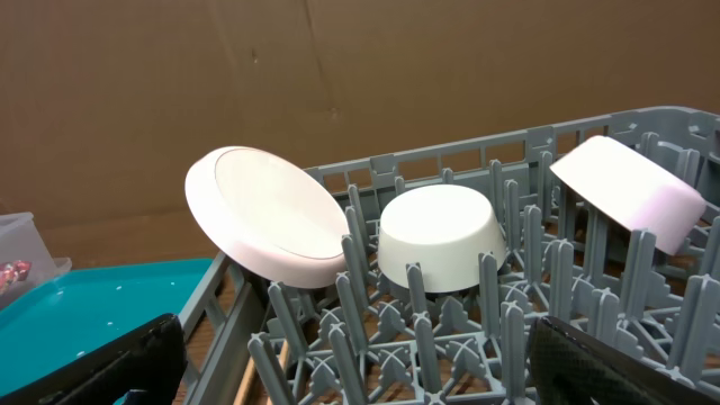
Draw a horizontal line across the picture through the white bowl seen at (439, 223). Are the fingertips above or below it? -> The fingertips appear below the white bowl seen at (439, 223) in the picture.
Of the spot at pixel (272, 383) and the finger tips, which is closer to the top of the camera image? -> The finger tips are nearer the top of the camera image than the spot at pixel (272, 383).
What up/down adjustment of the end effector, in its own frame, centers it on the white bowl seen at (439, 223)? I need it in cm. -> It's 7.4cm down.
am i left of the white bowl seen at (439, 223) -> yes
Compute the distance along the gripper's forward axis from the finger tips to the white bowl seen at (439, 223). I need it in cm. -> Around 20.2cm to go.
